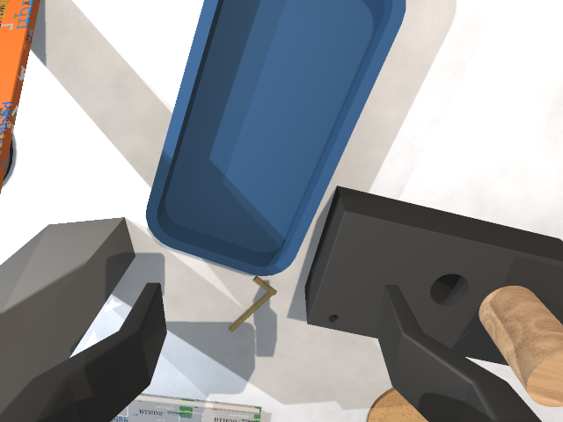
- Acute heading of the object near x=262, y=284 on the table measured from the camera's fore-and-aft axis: 41 degrees
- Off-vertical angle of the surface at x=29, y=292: 0 degrees
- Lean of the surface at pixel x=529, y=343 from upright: 0 degrees
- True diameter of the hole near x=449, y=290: 1 inch
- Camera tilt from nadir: 24 degrees
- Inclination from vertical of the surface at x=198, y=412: 88 degrees
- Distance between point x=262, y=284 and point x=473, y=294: 6 inches
